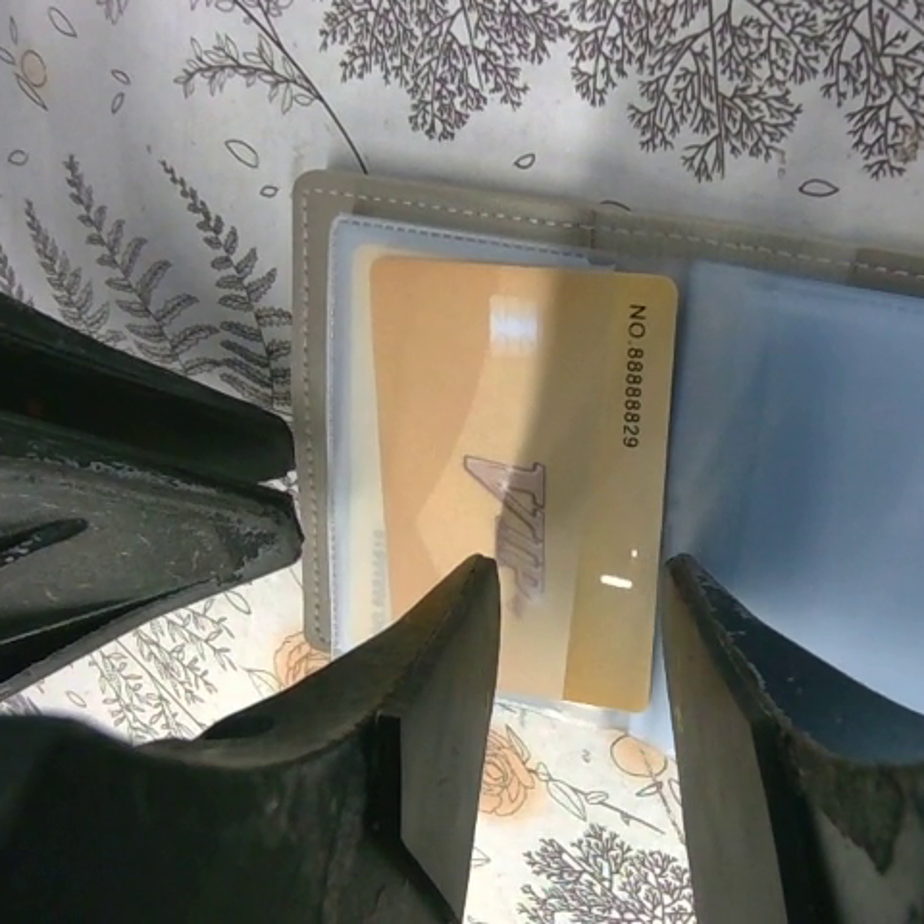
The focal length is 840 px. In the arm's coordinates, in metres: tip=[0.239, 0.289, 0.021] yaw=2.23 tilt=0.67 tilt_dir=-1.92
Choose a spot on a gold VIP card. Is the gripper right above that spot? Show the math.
Gold VIP card: at (522, 351)
Where the gripper would land: (589, 563)
Gap right in the image ≈ -0.011 m
Gap up in the image ≈ 0.039 m
Image right, in the arm's axes = (cos(yaw), sin(yaw)) = (cos(2.23), sin(2.23)) = (-0.612, 0.790)
Image up, in the arm's axes = (-sin(yaw), cos(yaw)) = (-0.790, -0.612)
Move = gap right × image right + gap up × image up = -0.011 × (-0.612, 0.790) + 0.039 × (-0.790, -0.612) = (-0.024, -0.033) m
New position = tip + move = (0.239, 0.289) + (-0.024, -0.033) = (0.215, 0.256) m
Distance to move = √((-0.024)² + (-0.033)²) = 0.041 m
Lined up (within 0.02 m)? 0.041 ≥ 0.02, so no
